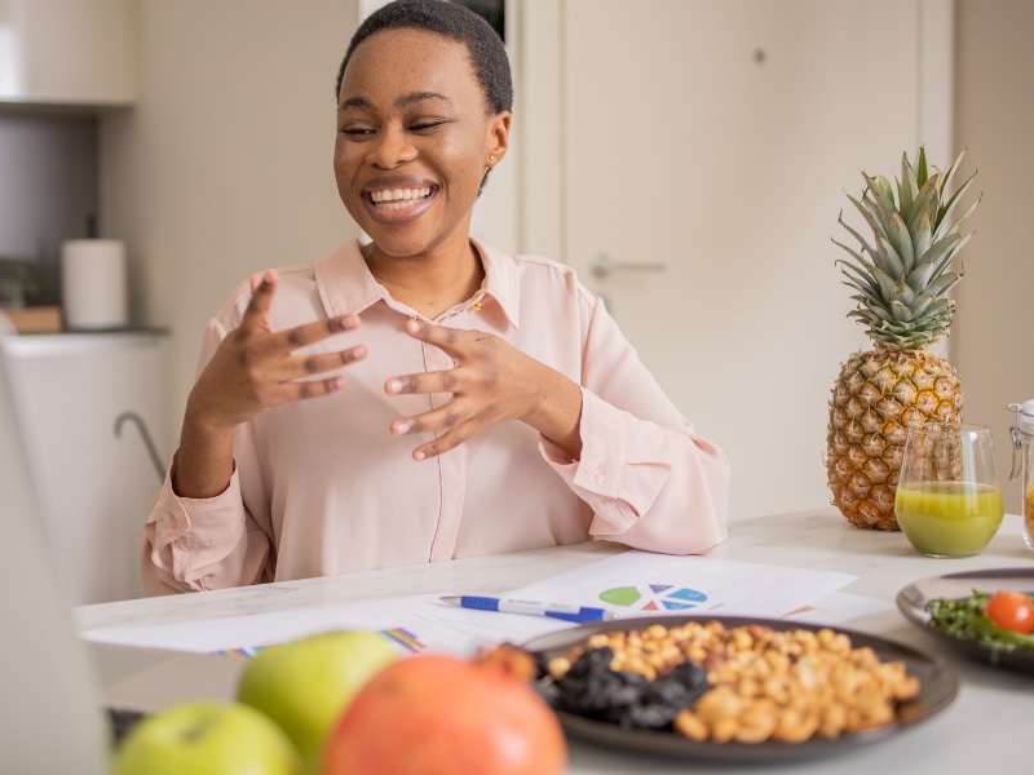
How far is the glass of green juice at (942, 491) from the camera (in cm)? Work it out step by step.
Opposite edges: (948, 424), (948, 558)
True size across the line of sight: about 15.9 cm
Apparent size = 558 - 424 = 134 px
Focal length: about 1280 px
Distance = focal length * true size / apparent size = 1280 * 15.9 / 134 = 151.9 cm
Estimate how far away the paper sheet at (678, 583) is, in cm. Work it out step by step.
Opposite edges: (525, 586), (838, 590)
True size across the line of sight: about 33.0 cm
Apparent size = sqrt((838 - 525)^2 + (590 - 586)^2) = 313 px
Distance = focal length * true size / apparent size = 1280 * 33.0 / 313 = 135.0 cm
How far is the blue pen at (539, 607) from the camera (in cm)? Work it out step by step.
Opposite edges: (441, 600), (612, 617)
True size across the line of sight: about 16.4 cm
Apparent size = sqrt((612 - 441)^2 + (617 - 600)^2) = 172 px
Distance = focal length * true size / apparent size = 1280 * 16.4 / 172 = 122.0 cm
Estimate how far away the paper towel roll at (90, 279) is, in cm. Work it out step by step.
Opposite edges: (94, 238), (94, 330)
True size across the line of sight: about 26.0 cm
Apparent size = 330 - 238 = 92 px
Distance = focal length * true size / apparent size = 1280 * 26.0 / 92 = 361.7 cm
